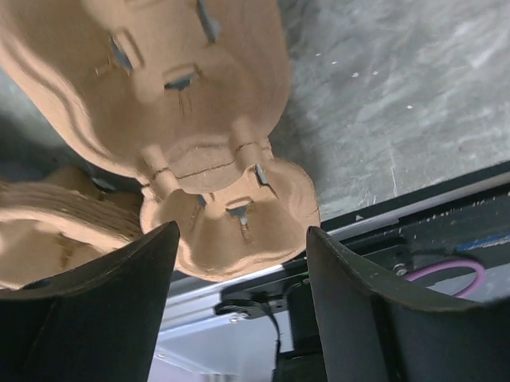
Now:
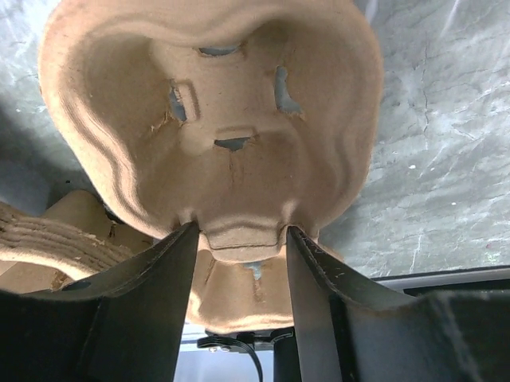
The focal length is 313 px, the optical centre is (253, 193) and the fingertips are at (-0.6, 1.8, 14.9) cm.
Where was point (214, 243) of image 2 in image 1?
[177, 170]
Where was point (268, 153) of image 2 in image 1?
[212, 84]
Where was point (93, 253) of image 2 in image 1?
[78, 206]
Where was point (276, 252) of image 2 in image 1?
[238, 173]
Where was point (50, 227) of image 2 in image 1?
[37, 188]
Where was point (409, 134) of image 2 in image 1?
[340, 40]
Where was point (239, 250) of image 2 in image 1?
[202, 174]
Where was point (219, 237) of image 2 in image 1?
[179, 163]
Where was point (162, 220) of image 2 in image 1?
[126, 157]
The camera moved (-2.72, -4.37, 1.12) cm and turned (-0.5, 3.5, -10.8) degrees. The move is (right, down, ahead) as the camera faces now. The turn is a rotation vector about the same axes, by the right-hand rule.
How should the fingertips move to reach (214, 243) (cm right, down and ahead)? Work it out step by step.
Same point in image 1: (177, 170)
Lens distortion: small
With the camera's turn undone = (177, 170) rotated by (0.5, -3.5, 10.8) degrees = (163, 151)
Shift in y = 151 - 243 = -92 px
Pixels from centre = 151 - 193 = -42 px
Depth = (focal length * move down - pixels from centre * move ahead) / shift = (313 * (-4.37) - (-42) * 1.12) / (-92) = (-1367.81 - (-47.04)) / (-92) = -1320.77 / (-92) = 14.4 cm
Right of the camera = (x - centre x) * depth / focal length = (214 - 253) * 14.4 / 313 = -1.8 cm
Down from the camera = (y - centre y) * depth / focal length = (243 - 193) * 14.4 / 313 = 2.3 cm
From the fingertips = (right, down, depth) - fingertips = (-1.8, 2.3, 14.4) - (-0.6, 1.8, 14.9) = (-1.2, 0.5, -0.5) cm
Between the fingers? yes
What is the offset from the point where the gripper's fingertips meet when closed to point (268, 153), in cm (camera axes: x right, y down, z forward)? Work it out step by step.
Same point in image 1: (212, 84)
Lens distortion: small
With the camera's turn undone = (212, 84) rotated by (0.5, -3.5, 10.8) degrees = (214, 72)
Shift in y = 72 - 153 = -81 px
Pixels from centre = 72 - 193 = -121 px
Depth = (focal length * move down - pixels from centre * move ahead) / shift = (313 * (-4.37) - (-121) * 1.12) / (-81) = (-1367.81 - (-135.52)) / (-81) = -1232.29 / (-81) = 15.2 cm
Right of the camera = (x - centre x) * depth / focal length = (268 - 253) * 15.2 / 313 = 0.7 cm
Down from the camera = (y - centre y) * depth / focal length = (153 - 193) * 15.2 / 313 = -1.9 cm
From the fingertips = (right, down, depth) - fingertips = (0.7, -1.9, 15.2) - (-0.6, 1.8, 14.9) = (1.3, -3.7, 0.3) cm
Between the fingers? no
